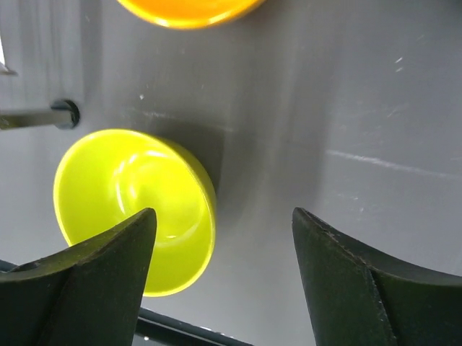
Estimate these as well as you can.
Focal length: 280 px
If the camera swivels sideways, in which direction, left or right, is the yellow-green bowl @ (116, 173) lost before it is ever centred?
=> Right
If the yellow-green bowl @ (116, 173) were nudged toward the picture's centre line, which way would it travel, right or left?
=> Right
